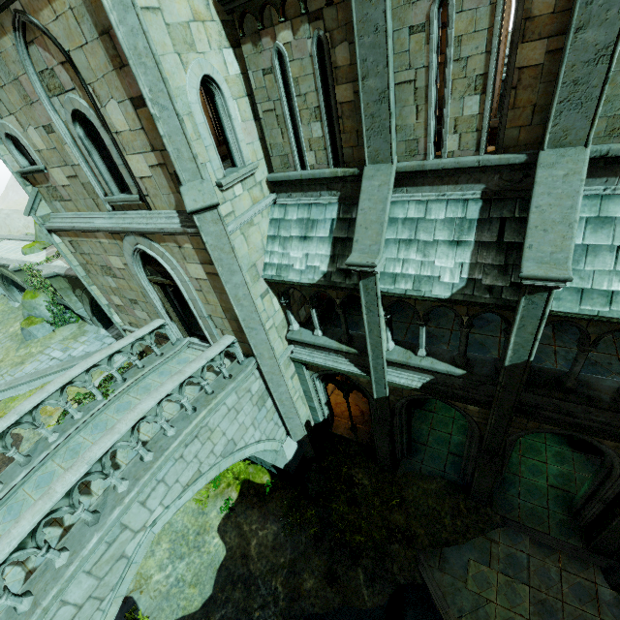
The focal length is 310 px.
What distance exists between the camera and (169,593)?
1066 cm

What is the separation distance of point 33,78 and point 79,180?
223 centimetres

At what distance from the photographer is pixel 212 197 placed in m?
6.36

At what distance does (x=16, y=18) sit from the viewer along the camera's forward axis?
19.5 ft

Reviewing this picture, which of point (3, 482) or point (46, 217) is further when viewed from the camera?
point (46, 217)

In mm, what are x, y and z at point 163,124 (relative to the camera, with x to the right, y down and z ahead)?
(-2739, -3462, 5785)

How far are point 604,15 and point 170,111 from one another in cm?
676

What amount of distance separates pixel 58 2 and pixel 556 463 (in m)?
18.1

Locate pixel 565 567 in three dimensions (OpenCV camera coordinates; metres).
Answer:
(7.61, 7.67, 9.24)

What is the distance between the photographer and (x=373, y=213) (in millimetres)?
6766

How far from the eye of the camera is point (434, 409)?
13.8 meters

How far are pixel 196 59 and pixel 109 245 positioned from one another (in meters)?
5.81

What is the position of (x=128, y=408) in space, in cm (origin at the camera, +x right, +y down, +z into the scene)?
(-516, 279, 880)

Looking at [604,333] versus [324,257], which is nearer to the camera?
[604,333]

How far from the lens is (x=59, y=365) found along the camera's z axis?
20.1 metres

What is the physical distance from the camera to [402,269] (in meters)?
7.03

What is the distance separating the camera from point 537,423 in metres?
7.91

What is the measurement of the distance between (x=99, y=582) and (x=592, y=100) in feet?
40.2

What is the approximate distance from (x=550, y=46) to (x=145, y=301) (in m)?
11.7

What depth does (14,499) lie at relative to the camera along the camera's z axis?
284 inches

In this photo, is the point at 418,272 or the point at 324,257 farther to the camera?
the point at 324,257

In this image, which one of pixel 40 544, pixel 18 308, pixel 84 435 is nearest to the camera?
pixel 40 544

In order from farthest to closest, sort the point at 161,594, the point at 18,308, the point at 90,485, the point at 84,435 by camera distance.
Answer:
the point at 18,308 → the point at 161,594 → the point at 84,435 → the point at 90,485
